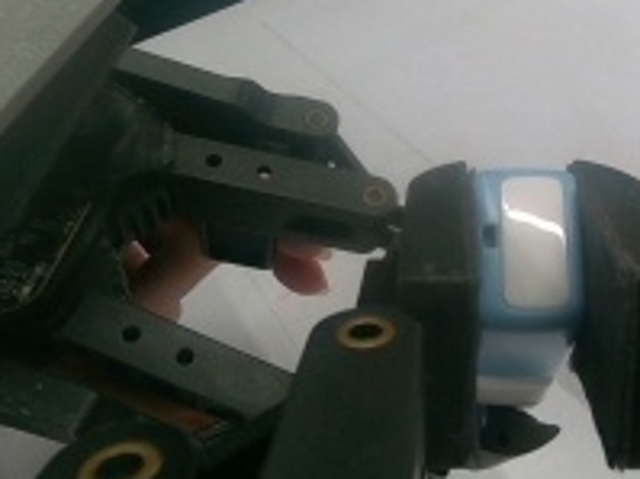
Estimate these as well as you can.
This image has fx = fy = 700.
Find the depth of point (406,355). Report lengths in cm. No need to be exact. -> 7 cm
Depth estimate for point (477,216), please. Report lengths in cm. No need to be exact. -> 9 cm
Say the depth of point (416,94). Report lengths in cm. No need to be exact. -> 35 cm
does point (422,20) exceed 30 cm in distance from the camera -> yes
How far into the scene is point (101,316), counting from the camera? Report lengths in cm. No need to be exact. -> 13 cm
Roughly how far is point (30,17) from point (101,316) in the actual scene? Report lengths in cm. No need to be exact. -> 6 cm
